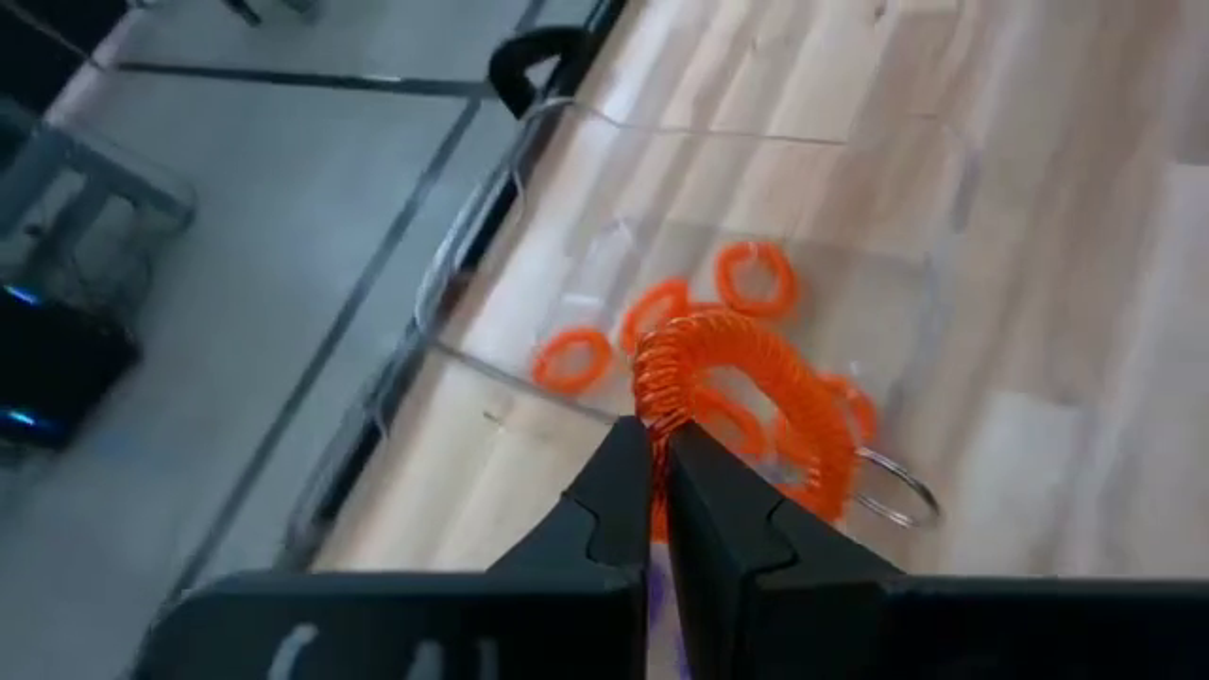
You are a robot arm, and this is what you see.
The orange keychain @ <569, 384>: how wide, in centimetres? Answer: Around 5.3 cm, I'd say.
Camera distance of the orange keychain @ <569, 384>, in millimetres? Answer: 415 mm, roughly.
